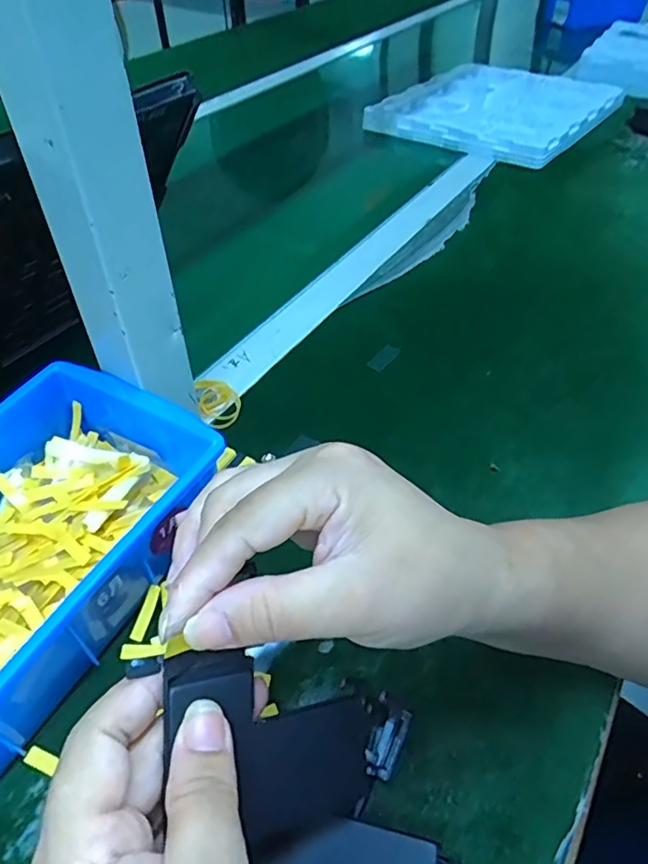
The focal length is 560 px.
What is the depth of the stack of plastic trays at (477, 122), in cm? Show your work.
Opposite edges: (362, 125), (623, 92)
Actual span ≈ 38.7 cm
Apparent span = √((623 − 362)² + (125 − 92)²) = 263 px
Distance from the camera = focal length × actual span ÷ apparent span = 560 × 38.7 ÷ 263 = 82.4 cm
